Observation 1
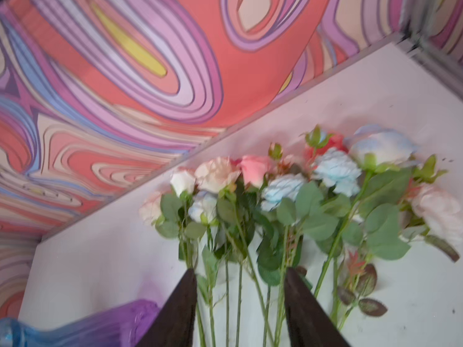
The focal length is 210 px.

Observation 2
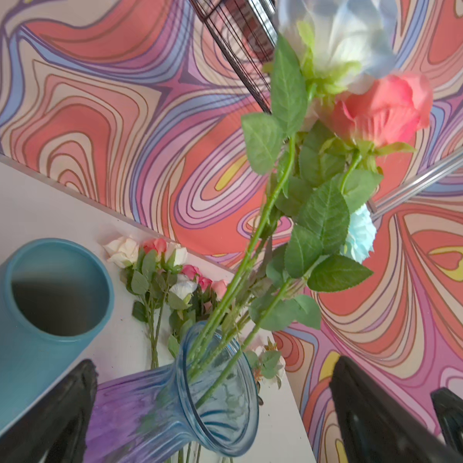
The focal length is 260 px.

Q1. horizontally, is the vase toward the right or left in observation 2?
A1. Left.

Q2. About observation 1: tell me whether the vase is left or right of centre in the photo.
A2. Left.

